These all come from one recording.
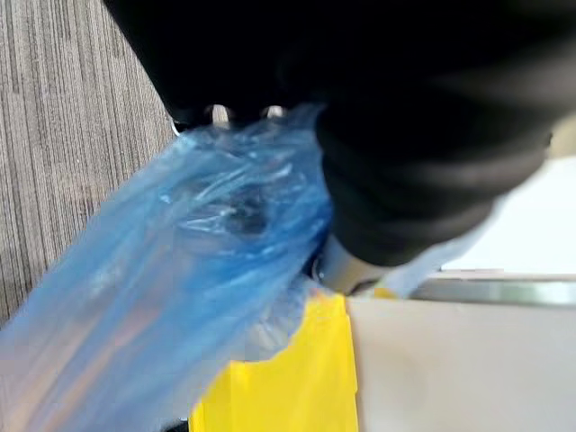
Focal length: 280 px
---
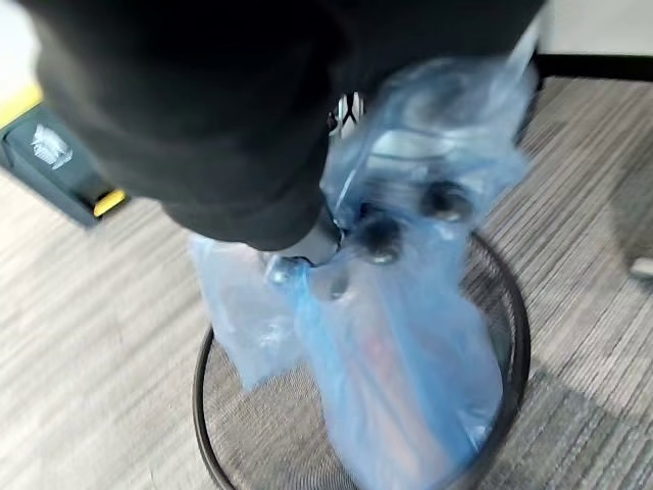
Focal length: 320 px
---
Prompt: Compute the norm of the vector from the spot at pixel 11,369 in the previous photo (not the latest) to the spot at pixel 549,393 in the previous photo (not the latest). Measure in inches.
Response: about 22 inches

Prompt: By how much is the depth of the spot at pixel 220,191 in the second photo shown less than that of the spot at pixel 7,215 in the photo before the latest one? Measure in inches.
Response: 15 inches

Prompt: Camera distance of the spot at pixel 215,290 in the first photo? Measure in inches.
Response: about 4 inches

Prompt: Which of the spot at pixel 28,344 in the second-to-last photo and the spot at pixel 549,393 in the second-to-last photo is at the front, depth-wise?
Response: the spot at pixel 28,344 in the second-to-last photo

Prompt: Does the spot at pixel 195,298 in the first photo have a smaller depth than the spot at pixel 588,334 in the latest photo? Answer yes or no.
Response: yes

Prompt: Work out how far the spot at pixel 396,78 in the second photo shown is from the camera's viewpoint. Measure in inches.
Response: about 4 inches

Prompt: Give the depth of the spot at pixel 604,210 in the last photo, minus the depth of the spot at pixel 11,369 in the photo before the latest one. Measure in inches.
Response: 13 inches

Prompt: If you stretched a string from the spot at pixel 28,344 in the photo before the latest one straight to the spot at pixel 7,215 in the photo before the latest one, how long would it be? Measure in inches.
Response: about 21 inches

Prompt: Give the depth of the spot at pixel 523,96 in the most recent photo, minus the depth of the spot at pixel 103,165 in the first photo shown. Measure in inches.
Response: -18 inches

